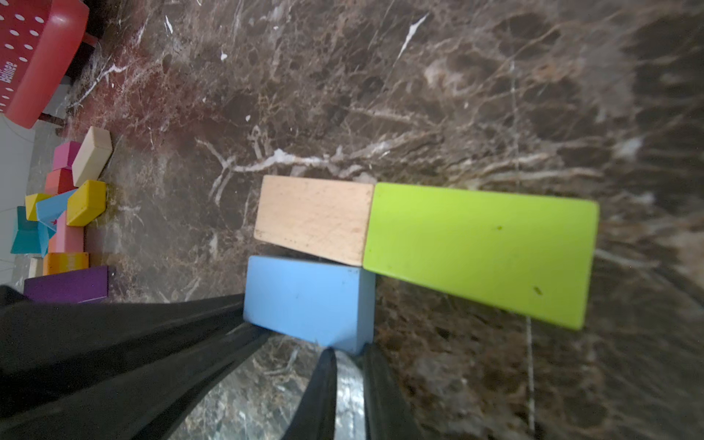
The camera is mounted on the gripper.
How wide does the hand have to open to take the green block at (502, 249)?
About 29 mm
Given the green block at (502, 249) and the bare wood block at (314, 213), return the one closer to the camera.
The green block
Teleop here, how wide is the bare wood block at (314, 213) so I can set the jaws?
About 29 mm
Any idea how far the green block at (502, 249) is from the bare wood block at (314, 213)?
About 67 mm
